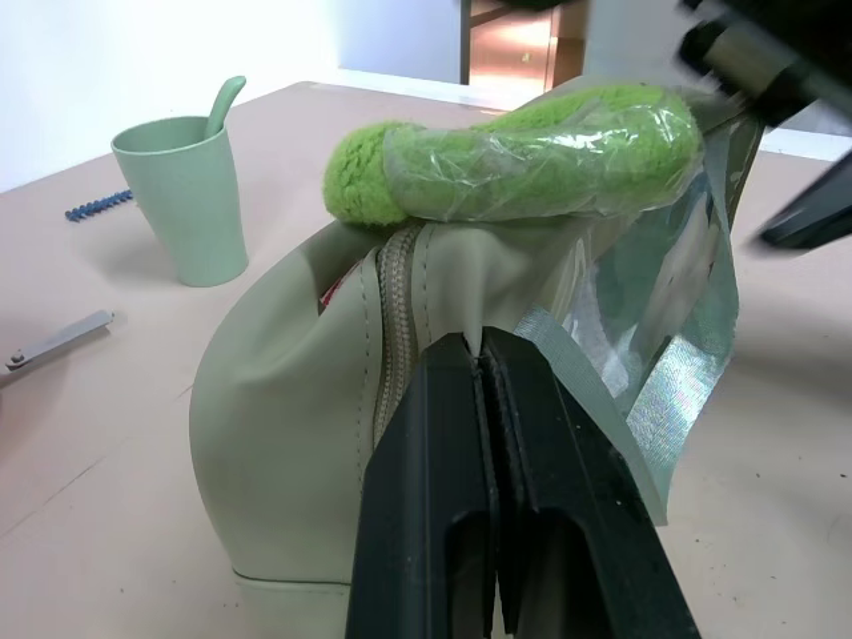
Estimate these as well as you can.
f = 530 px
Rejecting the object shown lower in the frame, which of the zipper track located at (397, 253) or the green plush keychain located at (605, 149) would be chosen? the green plush keychain
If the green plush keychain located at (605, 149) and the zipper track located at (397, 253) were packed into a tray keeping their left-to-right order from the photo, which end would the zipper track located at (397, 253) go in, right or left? left
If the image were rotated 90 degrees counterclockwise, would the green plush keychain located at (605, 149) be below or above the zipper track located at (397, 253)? above
